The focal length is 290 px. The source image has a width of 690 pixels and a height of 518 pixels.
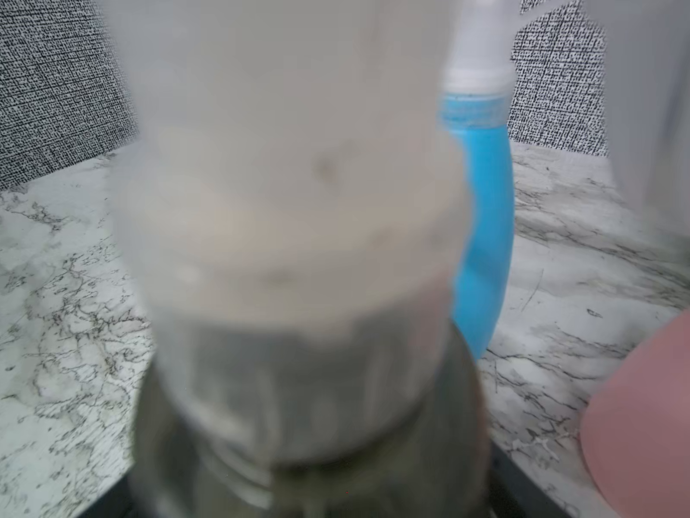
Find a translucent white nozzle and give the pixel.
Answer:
[283,201]

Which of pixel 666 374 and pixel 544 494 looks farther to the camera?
pixel 666 374

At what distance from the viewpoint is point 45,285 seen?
0.249m

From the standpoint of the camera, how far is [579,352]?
188 millimetres

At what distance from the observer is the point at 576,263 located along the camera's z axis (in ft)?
0.799

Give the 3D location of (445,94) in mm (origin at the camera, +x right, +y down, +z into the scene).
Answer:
(36, -56, 105)

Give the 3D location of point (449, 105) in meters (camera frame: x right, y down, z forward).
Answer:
(0.038, -0.052, 0.107)

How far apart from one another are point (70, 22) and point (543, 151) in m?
0.713

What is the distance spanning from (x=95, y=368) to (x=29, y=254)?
0.195m

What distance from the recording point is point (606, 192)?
31.5 cm

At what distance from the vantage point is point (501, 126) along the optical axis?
115mm

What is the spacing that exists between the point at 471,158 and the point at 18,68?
628 mm

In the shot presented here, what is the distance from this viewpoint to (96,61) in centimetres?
45.2

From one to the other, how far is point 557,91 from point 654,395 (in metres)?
0.416

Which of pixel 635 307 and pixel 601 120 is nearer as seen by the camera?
pixel 635 307

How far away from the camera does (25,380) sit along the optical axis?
184 mm

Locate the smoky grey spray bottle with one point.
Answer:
(305, 404)

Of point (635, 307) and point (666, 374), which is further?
point (635, 307)

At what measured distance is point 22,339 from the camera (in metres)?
0.208
